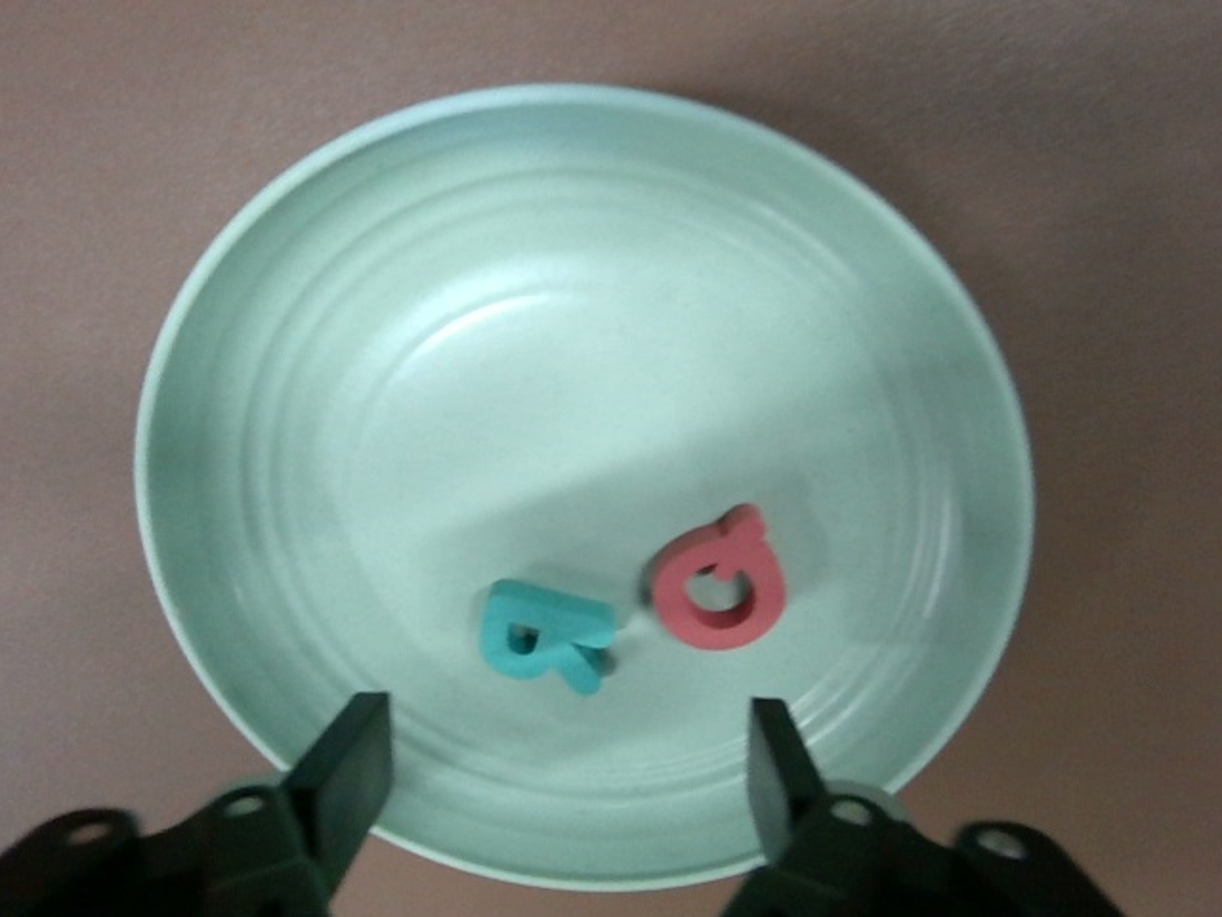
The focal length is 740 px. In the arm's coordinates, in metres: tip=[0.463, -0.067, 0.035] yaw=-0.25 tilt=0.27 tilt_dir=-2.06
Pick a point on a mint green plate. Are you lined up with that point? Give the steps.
Mint green plate: pixel (537, 325)
Going straight down, the gripper lands at: (585, 662)
Error right in the picture ≈ -0.009 m
Error up in the picture ≈ 0.087 m
Picture right, in the arm's axes = (cos(yaw), sin(yaw)) = (cos(-0.25), sin(-0.25)) = (0.969, -0.247)
Picture up, in the arm's axes = (-sin(yaw), cos(yaw)) = (0.247, 0.969)
Move = error right × picture right + error up × picture up = -0.009 × (0.969, -0.247) + 0.087 × (0.247, 0.969) = (0.013, 0.087) m
Goal = tip + move = (0.463, -0.067) + (0.013, 0.087) = (0.476, 0.020) m
Distance to move = √(0.013² + 0.087²) = 0.088 m
Lined up (within 0.02 m)? 0.088 ≥ 0.02, so no
